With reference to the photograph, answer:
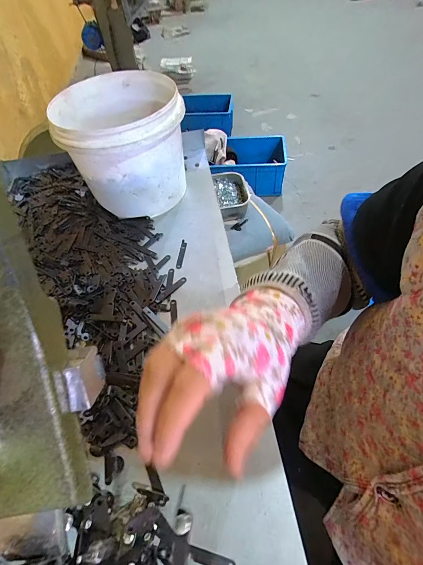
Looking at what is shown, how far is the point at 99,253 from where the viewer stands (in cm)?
43.8

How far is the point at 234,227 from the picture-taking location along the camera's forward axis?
32.34 inches

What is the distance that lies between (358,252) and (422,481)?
214mm

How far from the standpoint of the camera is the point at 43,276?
409 millimetres

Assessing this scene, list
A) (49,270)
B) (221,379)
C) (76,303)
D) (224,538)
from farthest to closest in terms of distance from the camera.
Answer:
(49,270) → (76,303) → (224,538) → (221,379)

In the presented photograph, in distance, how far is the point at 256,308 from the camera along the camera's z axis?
234mm

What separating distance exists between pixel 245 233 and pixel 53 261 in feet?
1.686

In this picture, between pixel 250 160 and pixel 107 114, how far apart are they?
1.361 m

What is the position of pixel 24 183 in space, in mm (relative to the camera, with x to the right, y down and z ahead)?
(-367, -194, 572)

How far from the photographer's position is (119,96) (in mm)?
488

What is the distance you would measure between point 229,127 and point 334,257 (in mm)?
2113

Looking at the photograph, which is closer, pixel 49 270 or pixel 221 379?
pixel 221 379

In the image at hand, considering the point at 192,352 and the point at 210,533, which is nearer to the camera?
the point at 192,352

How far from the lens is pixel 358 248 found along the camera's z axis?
0.328 m

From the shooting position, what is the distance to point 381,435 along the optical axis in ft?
0.808

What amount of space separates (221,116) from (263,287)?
2134 millimetres

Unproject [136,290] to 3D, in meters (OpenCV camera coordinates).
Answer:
(-0.101, 0.011, 0.396)

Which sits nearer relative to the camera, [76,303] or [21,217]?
[76,303]

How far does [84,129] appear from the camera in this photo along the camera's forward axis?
473mm

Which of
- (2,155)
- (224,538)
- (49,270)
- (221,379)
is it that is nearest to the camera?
(221,379)

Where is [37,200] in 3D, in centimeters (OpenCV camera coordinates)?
(-30.8, -14.5, 51.6)

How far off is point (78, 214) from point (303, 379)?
17.92 inches

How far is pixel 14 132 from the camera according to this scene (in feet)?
6.036
